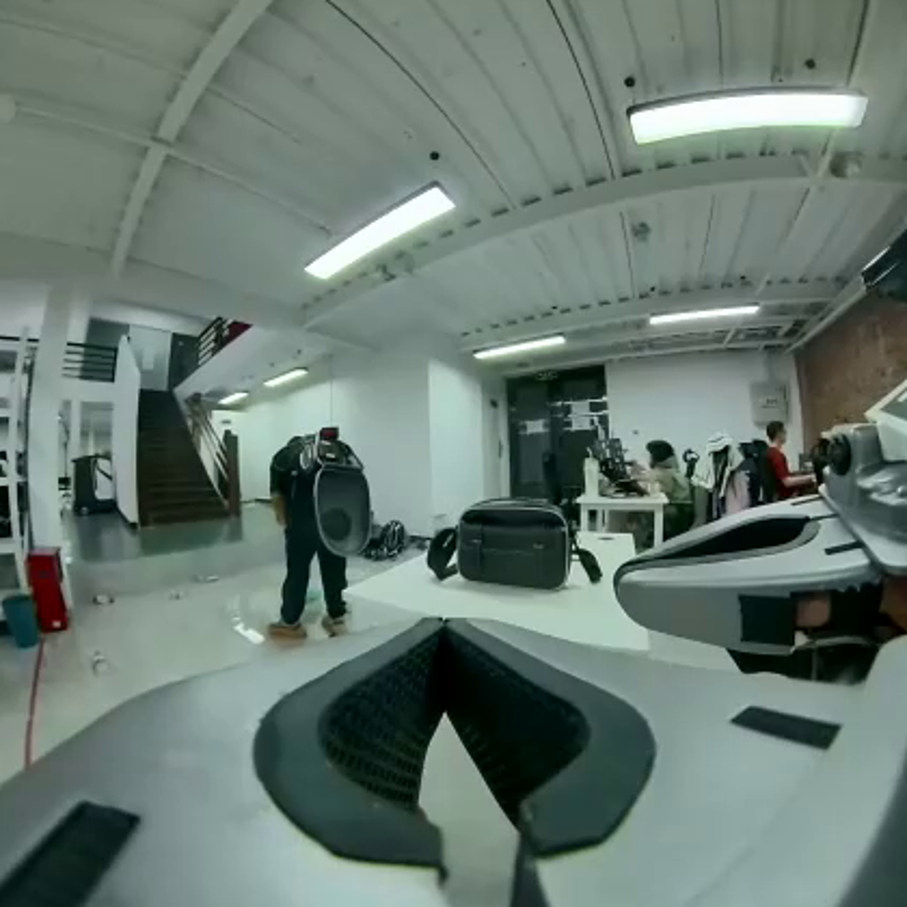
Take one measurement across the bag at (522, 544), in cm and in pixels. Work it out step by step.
Physical size ≈ 33.3 cm
Edge pixels: (430, 544), (577, 544)
Apparent size = 577 − 430 = 147 px
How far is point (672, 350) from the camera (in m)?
3.771
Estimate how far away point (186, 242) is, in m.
1.880
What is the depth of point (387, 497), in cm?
427.9
